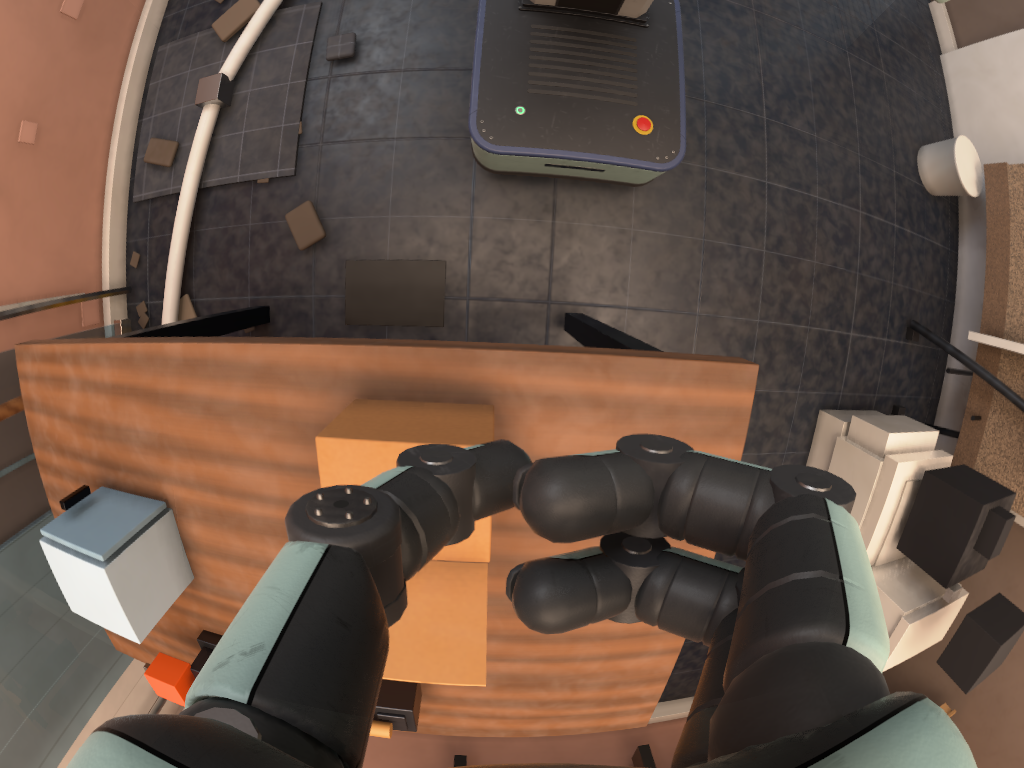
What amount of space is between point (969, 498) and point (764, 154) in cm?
115.9

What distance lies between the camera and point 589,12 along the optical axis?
0.73m

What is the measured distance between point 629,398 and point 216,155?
136.1cm

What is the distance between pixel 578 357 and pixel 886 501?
1210 mm

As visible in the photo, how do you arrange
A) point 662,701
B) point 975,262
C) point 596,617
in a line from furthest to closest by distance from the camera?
point 662,701 > point 975,262 > point 596,617

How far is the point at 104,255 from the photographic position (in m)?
0.96

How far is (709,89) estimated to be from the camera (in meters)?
1.02

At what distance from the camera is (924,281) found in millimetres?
1179

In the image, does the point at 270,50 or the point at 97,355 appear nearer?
the point at 97,355

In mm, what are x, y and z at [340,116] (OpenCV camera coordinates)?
(-481, -750, 1007)

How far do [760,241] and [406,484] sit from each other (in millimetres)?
1371

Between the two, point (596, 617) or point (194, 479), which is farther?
point (194, 479)

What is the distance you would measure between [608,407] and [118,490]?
62.5cm

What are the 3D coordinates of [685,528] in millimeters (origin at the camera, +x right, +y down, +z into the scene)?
(41, 34, 95)

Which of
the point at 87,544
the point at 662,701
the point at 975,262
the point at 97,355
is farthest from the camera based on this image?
the point at 662,701

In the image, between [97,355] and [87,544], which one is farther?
[97,355]

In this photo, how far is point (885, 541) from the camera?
0.94 m

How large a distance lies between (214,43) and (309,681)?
1.70m

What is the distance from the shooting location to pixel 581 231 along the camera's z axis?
1.12m

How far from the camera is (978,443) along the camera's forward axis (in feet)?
3.09

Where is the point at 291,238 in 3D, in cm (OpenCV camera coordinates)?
(-62.4, -41.2, 108.7)

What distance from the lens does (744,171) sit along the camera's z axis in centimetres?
108.3

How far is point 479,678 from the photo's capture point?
0.795ft
